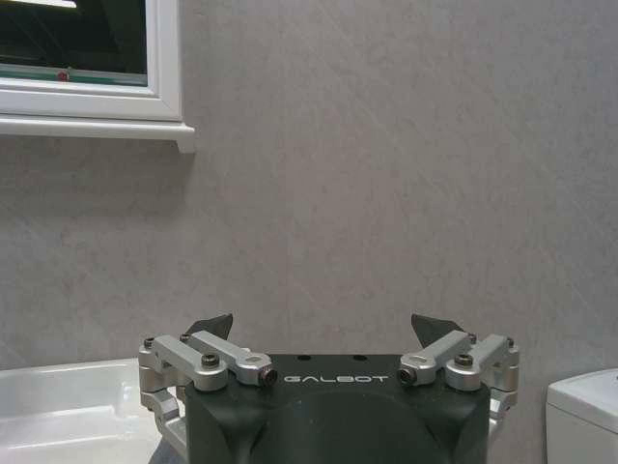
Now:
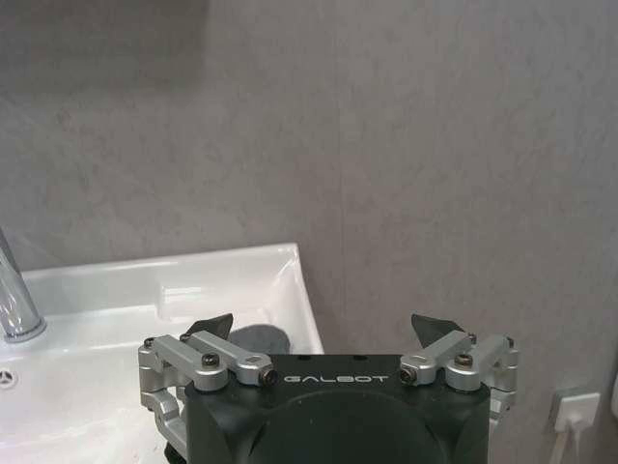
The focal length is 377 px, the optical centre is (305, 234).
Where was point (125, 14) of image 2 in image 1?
[130, 166]
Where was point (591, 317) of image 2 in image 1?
[515, 425]
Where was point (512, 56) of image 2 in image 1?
[413, 207]
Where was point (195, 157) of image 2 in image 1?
[169, 271]
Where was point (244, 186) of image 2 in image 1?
[208, 297]
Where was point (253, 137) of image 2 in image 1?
[218, 258]
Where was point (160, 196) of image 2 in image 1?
[134, 303]
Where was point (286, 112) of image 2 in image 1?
[246, 239]
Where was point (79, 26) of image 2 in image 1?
[94, 171]
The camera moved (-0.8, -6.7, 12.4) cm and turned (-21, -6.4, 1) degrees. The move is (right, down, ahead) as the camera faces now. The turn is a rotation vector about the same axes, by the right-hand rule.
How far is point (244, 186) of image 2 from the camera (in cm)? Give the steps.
Match in image 1: (208, 297)
Lens distortion: small
Corrected for the turn = (208, 297) rotated by (21, 6.4, -1) degrees = (252, 159)
Disparity in y = 159 - 186 = -27 px
Pixels from centre = 159 - 234 = -75 px
Depth = (focal length * move down - pixels from centre * move ahead) / disparity = (377 * (-6.7) - (-75) * 12.4) / (-27) = (-2525.9 - (-930)) / (-27) = -1595.9 / (-27) = 59.1 cm
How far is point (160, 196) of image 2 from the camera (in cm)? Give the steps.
Match in image 1: (134, 303)
Lens distortion: small
Corrected for the turn = (134, 303) rotated by (21, 6.4, -1) degrees = (183, 166)
Disparity in y = 166 - 196 = -30 px
Pixels from centre = 166 - 234 = -68 px
Depth = (focal length * move down - pixels from centre * move ahead) / disparity = (377 * (-6.7) - (-68) * 12.4) / (-30) = (-2525.9 - (-843.2)) / (-30) = -1682.7 / (-30) = 56.1 cm
